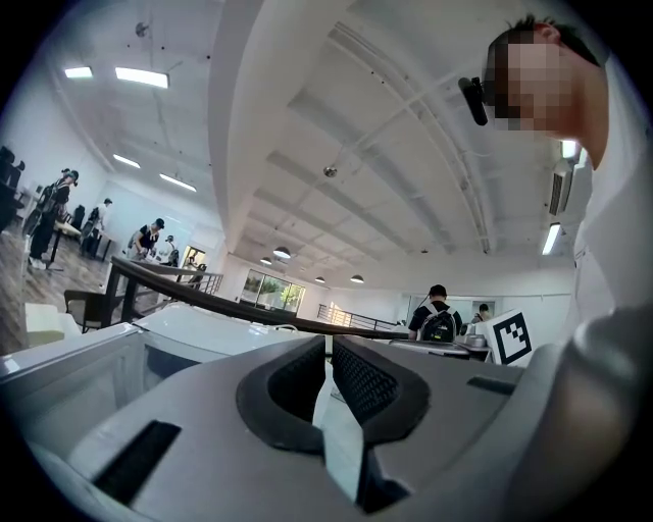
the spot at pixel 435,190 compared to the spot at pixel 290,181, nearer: the spot at pixel 435,190
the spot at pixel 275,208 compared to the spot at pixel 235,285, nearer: the spot at pixel 275,208
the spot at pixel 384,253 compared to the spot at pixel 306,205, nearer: the spot at pixel 306,205
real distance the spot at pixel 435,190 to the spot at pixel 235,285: 738 cm
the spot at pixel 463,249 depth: 398 cm
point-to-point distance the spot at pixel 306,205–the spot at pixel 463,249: 515 cm
